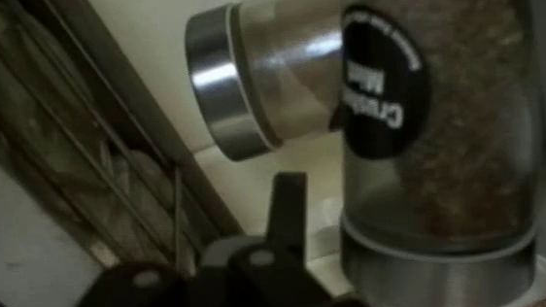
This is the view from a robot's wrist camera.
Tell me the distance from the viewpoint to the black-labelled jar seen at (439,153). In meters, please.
approx. 0.139 m
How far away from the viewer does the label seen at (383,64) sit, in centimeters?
approx. 13.7 cm
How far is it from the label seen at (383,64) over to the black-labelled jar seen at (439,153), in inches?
approx. 0.8 in
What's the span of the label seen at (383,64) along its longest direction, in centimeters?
approx. 2.8 cm
